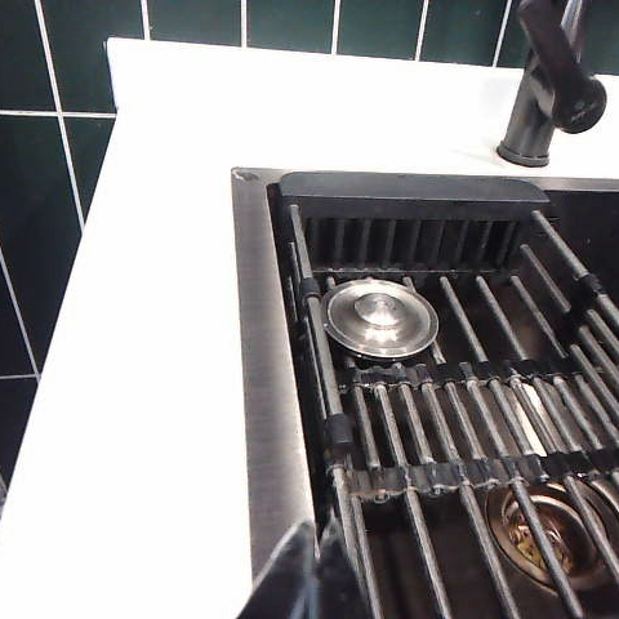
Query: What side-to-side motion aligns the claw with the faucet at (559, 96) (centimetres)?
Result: right: 14.0cm
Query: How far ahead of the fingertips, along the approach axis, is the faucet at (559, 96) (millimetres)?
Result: 393mm
